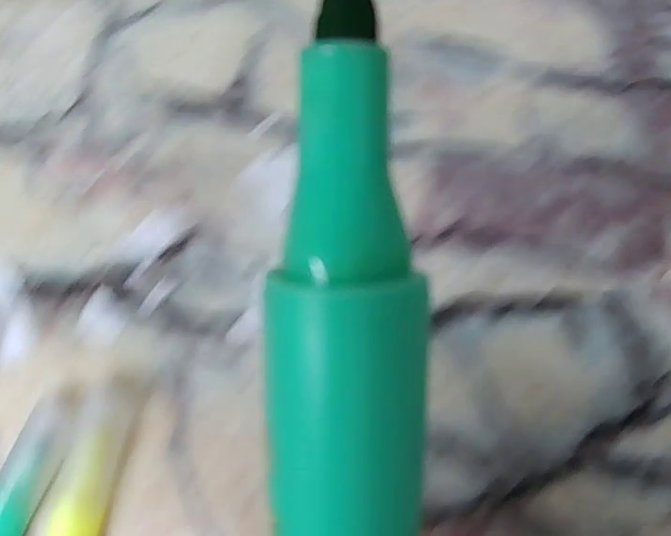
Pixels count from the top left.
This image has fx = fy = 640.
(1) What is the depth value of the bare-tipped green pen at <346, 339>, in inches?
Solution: About 1.9 in.
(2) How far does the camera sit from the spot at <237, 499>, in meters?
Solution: It's 0.163 m away.
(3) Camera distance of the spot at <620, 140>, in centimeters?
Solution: 17.3 cm or so.
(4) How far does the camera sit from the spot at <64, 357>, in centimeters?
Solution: Approximately 18.3 cm.
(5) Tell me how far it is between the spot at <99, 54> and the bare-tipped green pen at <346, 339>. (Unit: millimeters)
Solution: The distance is about 207 mm.
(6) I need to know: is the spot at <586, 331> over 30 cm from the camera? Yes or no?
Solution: no
